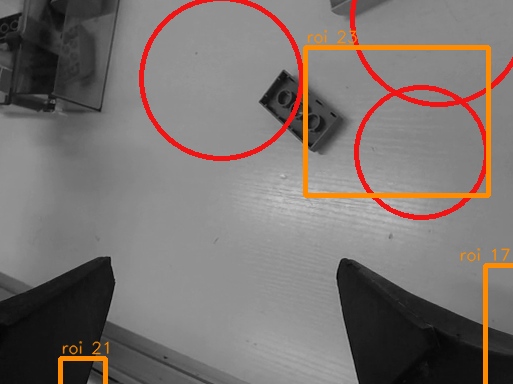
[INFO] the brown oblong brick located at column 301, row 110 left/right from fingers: Right 2.0 inches
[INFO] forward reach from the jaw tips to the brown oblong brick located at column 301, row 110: 6.8 inches
